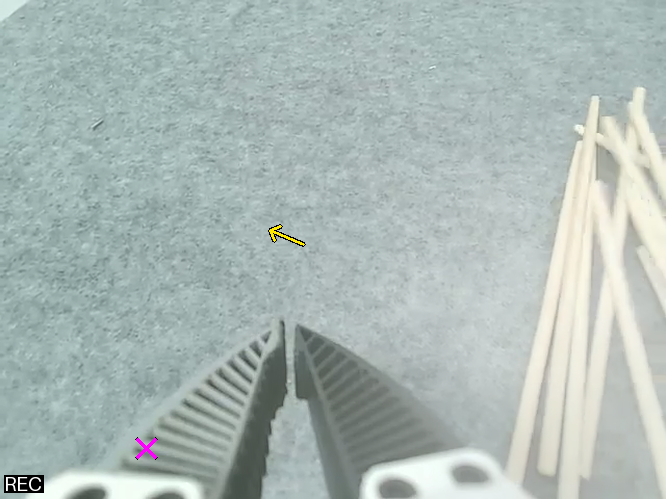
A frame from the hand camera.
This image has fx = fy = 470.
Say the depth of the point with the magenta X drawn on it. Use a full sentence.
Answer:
The point with the magenta X drawn on it is at a depth of 3.3 inches.
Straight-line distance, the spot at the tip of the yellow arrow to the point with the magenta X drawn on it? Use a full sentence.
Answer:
As the crow flies, the spot at the tip of the yellow arrow to the point with the magenta X drawn on it is 5.1 inches.
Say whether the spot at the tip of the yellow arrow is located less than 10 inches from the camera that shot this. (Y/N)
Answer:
Y
